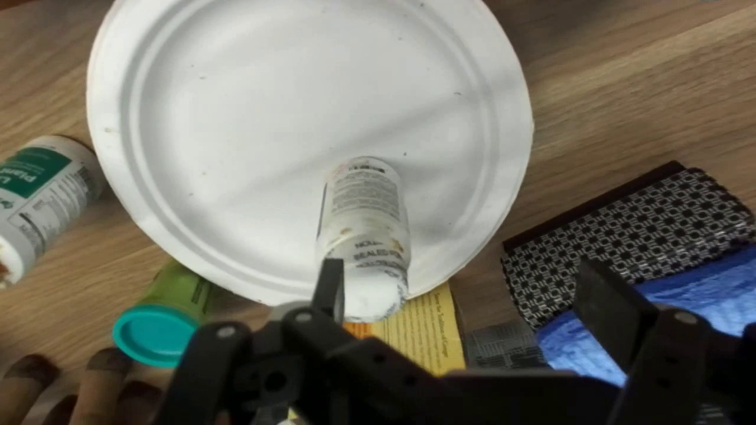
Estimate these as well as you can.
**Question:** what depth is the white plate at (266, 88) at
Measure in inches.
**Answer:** 8.6 in

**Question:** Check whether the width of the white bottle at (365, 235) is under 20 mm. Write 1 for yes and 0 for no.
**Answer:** 0

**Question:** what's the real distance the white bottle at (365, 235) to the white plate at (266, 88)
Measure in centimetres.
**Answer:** 9.3 cm

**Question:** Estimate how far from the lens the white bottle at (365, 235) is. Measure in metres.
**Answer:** 0.188 m

